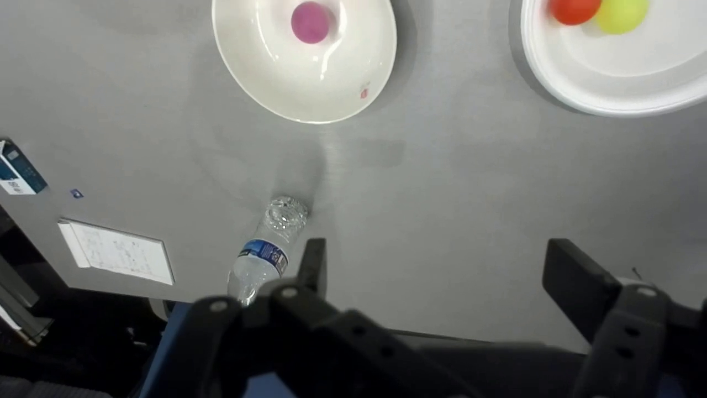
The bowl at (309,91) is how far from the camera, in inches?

17.6

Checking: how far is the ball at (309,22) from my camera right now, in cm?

39.9

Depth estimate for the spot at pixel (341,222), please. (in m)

0.627

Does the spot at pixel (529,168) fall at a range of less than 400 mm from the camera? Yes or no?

no

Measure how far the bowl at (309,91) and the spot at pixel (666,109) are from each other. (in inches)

14.3

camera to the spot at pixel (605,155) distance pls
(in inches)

18.6

